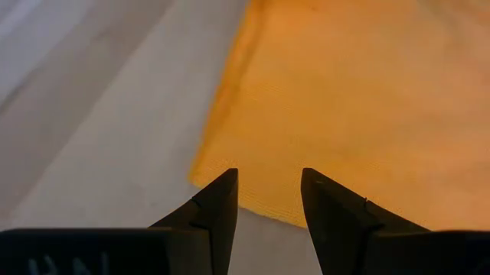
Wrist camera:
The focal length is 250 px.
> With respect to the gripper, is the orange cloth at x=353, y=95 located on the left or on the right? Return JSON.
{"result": "right"}
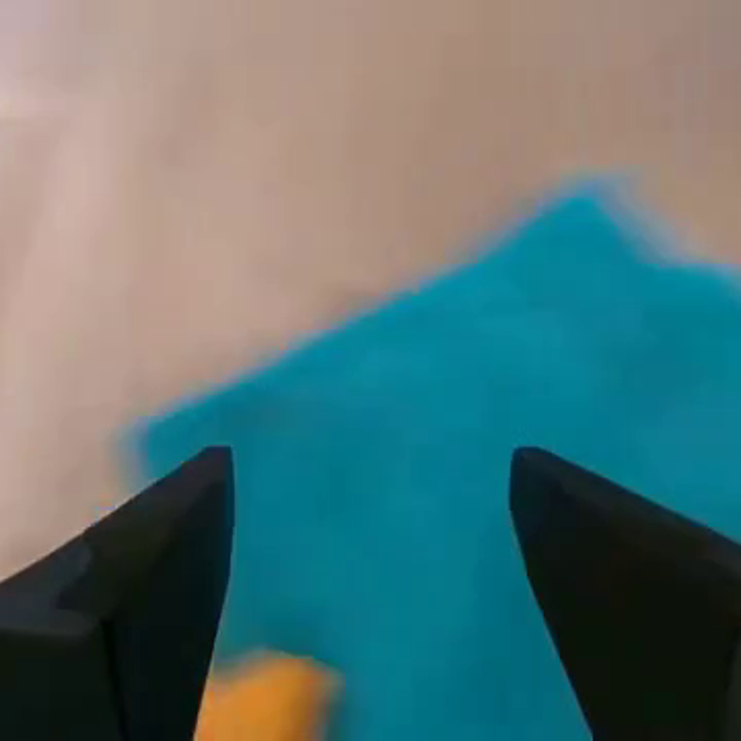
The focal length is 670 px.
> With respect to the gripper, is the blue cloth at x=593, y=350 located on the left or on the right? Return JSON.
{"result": "right"}
